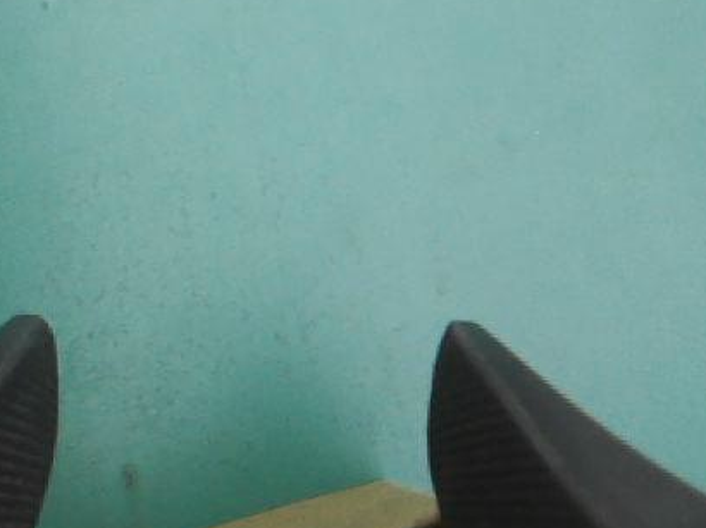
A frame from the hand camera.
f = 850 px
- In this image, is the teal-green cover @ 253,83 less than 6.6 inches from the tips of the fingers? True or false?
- False
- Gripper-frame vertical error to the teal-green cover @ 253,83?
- Down: 1.3 inches
